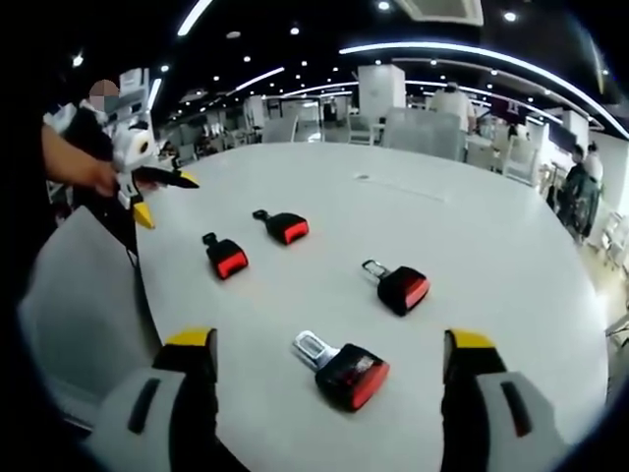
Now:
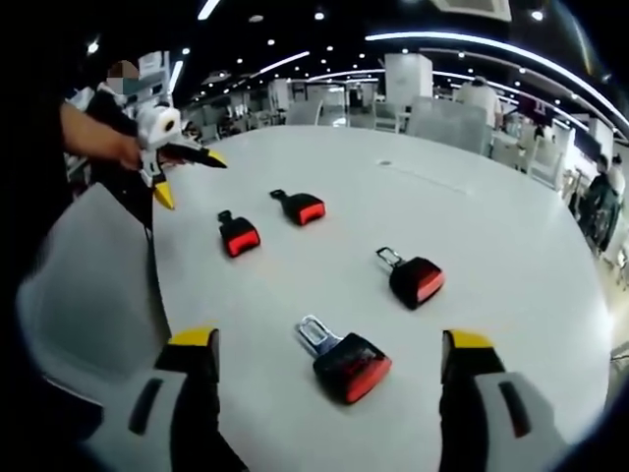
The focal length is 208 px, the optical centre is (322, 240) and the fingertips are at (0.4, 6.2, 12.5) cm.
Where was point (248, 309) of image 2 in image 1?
[243, 329]
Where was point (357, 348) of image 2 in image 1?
[355, 357]
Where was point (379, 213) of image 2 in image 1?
[361, 227]
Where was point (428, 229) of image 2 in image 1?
[408, 239]
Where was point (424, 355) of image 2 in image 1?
[418, 359]
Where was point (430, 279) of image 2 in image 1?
[416, 287]
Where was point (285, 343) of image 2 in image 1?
[283, 359]
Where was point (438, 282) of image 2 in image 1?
[424, 289]
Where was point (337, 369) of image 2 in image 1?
[338, 379]
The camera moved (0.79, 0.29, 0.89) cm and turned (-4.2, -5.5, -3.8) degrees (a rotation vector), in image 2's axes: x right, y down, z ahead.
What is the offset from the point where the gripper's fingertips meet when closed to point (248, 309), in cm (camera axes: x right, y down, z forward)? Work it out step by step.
In image 1: (243, 329)
Lens distortion: too large to triangulate
Depth by eye ≈ 21.0 cm
Right of the camera ≈ -8.2 cm
Down from the camera ≈ 7.5 cm
From the fingertips = (right, down, depth) − fingertips = (-8.2, 7.5, 21.0) − (0.4, 6.2, 12.5) = (-8.6, 1.3, 8.5) cm
Between the fingers? no
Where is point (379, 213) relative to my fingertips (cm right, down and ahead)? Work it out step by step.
In image 1: (361, 227)
Lens distortion: small
With the camera's turn undone = (361, 227) rotated by (4.2, 5.5, 3.8) degrees = (384, 214)
Disparity in x = 384 − 379 = 5 px, too small to triangulate
Depth by eye ≈ 34.3 cm
Right of the camera ≈ 9.8 cm
Down from the camera ≈ -4.6 cm
From the fingertips = (right, down, depth) − fingertips = (9.8, -4.6, 34.3) − (0.4, 6.2, 12.5) = (9.4, -10.8, 21.8) cm
Between the fingers? no
